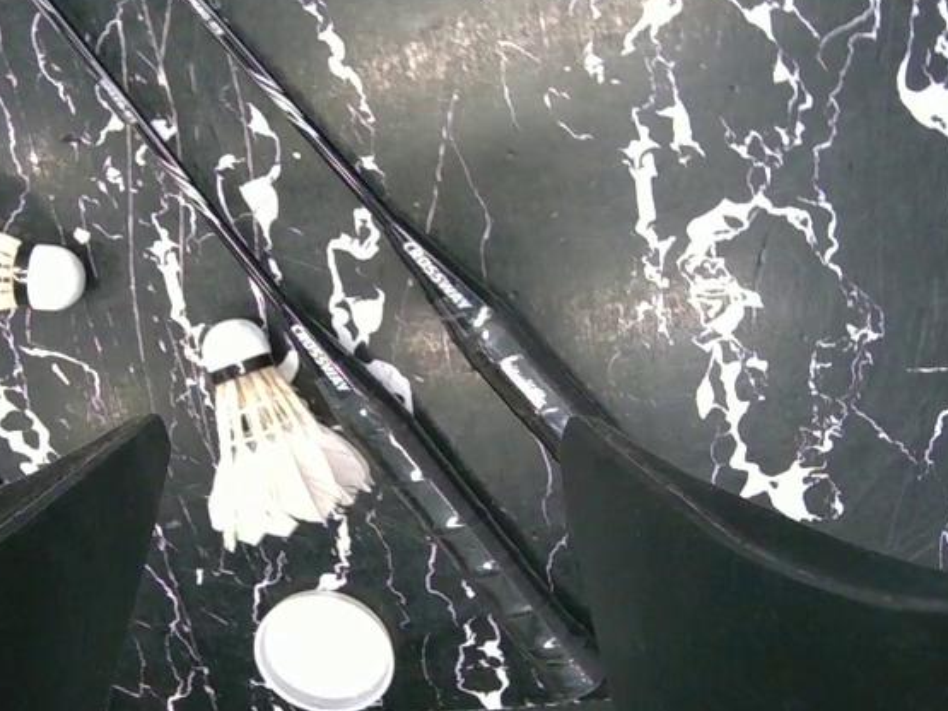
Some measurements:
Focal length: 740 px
Q1. If you traced a finger across the picture starting from its right side, would it hit the racket shafts after the shuttlecock?
A1. No.

Q2. If the shuttlecock tows the racket shafts behind it, which way is the pair heading in the image, left or right?
A2. Left.

Q3. One statement says the lid is right of the image centre; another says it is left. Which should be accepted, the second or the first?
A3. The second.

Q4. Say someone nudges the lid straight away from the middle of the picture. Would it slide left or right?
A4. Left.

Q5. If the image is revealed gradually from the bottom up, which of the lid or the racket shafts appears first?
A5. The lid.

